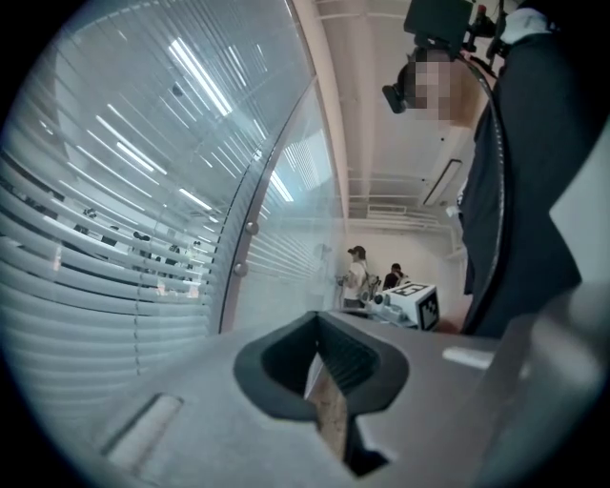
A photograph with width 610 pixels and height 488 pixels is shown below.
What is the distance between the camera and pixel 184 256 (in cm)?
21.7

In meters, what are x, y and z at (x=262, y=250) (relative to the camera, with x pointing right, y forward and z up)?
(-0.138, 0.435, -0.024)

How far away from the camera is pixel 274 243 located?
1.638 ft

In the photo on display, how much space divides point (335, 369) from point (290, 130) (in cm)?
73.1

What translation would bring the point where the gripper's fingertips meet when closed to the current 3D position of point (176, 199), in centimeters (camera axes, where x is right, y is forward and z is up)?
(-23.2, 8.3, 12.8)

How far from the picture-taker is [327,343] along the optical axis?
8.9 centimetres

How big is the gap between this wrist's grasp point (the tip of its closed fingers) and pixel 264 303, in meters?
0.401

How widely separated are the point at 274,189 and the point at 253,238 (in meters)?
0.197

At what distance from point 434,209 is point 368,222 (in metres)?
1.686

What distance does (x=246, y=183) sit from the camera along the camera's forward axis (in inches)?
13.90

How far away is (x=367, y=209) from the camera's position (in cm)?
332.7

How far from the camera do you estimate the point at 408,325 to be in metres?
0.148

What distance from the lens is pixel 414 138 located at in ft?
5.799

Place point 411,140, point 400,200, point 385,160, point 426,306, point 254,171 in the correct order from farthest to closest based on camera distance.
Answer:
point 400,200 > point 385,160 > point 411,140 > point 254,171 > point 426,306

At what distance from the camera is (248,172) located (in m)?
0.353

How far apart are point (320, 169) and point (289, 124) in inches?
21.91

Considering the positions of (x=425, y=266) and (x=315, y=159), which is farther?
(x=425, y=266)

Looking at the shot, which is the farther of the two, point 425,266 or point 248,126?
point 425,266

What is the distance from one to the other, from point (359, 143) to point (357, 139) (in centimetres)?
8.5

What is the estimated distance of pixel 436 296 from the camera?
16.7 centimetres

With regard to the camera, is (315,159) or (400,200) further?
(400,200)

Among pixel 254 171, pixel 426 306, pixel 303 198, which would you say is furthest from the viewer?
pixel 303 198

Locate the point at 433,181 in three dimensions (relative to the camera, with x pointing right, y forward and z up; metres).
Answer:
(2.683, 2.344, 1.301)

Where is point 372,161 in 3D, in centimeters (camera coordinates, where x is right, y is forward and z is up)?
(128.1, 247.3, 159.7)

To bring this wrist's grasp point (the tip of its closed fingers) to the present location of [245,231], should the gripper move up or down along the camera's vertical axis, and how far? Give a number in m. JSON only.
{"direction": "up", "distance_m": 0.083}

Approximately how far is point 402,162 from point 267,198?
3.027 meters

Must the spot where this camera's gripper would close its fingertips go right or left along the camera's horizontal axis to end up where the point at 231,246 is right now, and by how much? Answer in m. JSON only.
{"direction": "left", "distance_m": 0.190}
